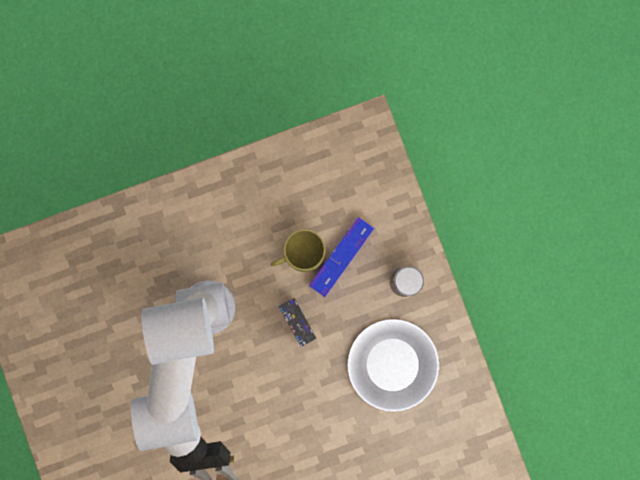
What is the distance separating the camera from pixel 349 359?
2411 mm

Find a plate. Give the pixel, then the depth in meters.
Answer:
(393, 365), 2.433 meters

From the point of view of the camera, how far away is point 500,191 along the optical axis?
11.173 feet

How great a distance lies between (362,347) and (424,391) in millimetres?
171

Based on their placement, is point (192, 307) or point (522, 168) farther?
point (522, 168)

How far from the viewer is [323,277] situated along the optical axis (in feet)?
7.905

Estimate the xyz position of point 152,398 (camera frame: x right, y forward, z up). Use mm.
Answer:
(-284, 1812, -268)

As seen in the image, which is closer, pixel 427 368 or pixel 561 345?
pixel 427 368

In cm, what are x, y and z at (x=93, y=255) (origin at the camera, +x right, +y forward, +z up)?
(-51.7, 244.0, -3.5)

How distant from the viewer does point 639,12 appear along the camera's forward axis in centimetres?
345.2

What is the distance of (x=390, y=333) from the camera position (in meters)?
2.432

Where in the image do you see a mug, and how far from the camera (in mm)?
(303, 251), 2446 mm

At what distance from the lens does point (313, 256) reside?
2446mm

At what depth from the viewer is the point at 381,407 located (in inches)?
94.72

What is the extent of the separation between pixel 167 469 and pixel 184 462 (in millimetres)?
467

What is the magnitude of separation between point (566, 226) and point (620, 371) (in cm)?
48.7

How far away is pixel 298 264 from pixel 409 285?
0.898 ft

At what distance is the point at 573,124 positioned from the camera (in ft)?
11.234

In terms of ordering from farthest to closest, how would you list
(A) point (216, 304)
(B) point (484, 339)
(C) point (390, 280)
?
(B) point (484, 339), (C) point (390, 280), (A) point (216, 304)
